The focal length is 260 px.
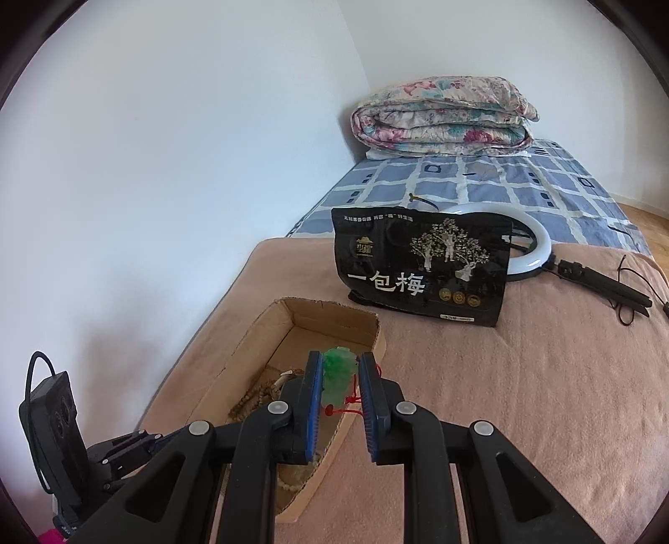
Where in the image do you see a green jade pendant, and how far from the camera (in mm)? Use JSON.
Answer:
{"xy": [339, 375], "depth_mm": 127}

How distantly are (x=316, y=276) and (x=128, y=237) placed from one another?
0.36m

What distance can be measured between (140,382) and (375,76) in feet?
5.29

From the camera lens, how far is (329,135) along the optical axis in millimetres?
833

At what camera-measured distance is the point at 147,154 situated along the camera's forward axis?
32.6cm

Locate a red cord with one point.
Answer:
(347, 410)

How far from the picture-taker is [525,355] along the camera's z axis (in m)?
0.25

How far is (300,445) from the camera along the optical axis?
0.202ft

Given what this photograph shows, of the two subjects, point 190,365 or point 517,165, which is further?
point 517,165

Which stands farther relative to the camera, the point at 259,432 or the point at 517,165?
the point at 517,165

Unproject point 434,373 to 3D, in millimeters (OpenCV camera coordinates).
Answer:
(119, 100, 284)

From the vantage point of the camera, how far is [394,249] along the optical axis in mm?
322

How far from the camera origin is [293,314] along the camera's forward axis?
0.39 metres

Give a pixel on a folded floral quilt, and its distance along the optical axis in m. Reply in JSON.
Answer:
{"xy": [443, 117], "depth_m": 0.738}

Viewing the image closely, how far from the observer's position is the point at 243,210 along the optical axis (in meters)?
0.56

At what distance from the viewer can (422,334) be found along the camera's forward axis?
329 mm

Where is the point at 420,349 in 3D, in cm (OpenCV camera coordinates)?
(11.0, 7.6, 31.3)

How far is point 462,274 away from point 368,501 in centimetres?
27.6

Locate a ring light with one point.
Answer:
(534, 254)

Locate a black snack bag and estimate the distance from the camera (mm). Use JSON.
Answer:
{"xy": [422, 268], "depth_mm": 313}

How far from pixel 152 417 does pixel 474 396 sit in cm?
51.6

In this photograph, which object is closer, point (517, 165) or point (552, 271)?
point (552, 271)
